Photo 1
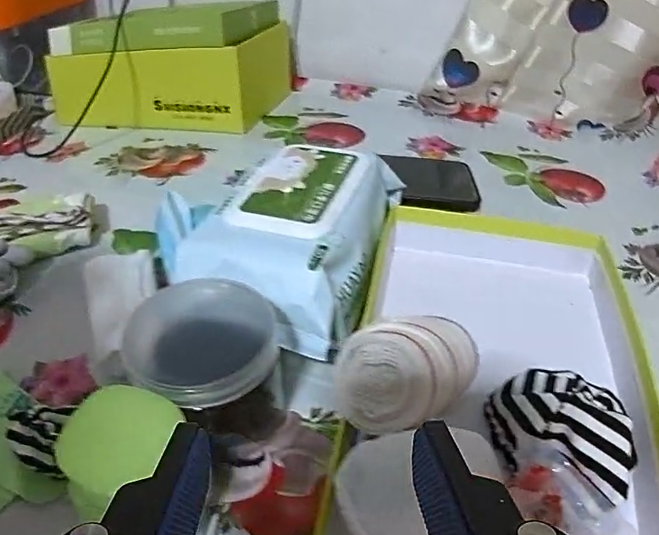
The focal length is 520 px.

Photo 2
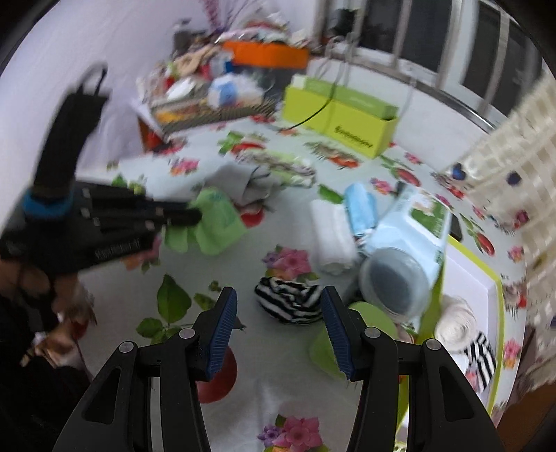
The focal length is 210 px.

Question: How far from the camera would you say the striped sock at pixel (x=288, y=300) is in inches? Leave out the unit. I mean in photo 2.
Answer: 6.6

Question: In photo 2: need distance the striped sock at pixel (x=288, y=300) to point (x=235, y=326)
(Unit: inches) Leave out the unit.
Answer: 2.2

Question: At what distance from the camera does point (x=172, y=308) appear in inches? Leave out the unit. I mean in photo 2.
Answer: 7.0

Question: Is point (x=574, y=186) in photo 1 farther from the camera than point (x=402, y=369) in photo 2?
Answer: yes

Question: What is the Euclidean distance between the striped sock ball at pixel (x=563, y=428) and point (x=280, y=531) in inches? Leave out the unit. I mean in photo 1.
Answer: 5.2

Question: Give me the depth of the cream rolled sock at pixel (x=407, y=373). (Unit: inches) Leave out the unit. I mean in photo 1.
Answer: 7.7

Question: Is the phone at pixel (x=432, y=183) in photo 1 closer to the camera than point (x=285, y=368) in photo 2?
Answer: no

